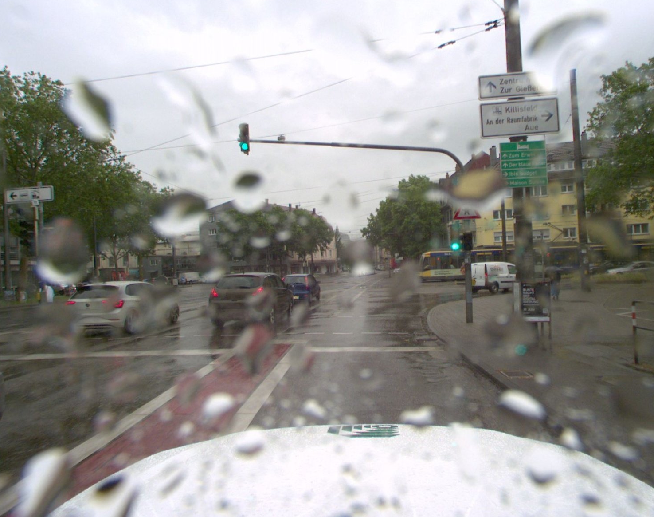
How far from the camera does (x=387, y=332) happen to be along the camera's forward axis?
35.3 ft

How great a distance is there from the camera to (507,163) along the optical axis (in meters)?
9.36

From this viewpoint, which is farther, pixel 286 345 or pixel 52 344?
pixel 52 344

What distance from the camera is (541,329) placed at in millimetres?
9794

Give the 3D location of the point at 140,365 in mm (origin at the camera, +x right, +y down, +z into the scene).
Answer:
(-5123, 2930, 12349)

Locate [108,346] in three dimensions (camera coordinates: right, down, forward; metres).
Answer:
(-5.52, 2.23, 11.43)

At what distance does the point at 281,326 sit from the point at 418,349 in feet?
15.6

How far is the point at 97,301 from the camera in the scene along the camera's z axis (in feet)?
37.9

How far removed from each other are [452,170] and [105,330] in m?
9.55

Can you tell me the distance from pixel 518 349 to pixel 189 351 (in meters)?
6.35

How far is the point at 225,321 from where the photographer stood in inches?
500

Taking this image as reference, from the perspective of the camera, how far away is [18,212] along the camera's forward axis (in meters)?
38.8

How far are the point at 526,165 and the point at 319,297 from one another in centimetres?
1557

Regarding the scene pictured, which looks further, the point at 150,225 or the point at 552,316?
the point at 150,225

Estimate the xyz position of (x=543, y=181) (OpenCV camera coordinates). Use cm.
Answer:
(486, -169, 926)

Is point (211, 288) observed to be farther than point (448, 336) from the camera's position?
Yes

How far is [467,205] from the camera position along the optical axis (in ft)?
41.5

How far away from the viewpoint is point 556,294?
1903 centimetres

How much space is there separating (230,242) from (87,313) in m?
65.9

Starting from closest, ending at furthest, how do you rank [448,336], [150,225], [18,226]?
[448,336] < [18,226] < [150,225]

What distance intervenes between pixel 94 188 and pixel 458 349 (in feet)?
141

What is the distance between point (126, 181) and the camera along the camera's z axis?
43.7m

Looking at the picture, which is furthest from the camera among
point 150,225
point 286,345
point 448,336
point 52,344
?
point 150,225
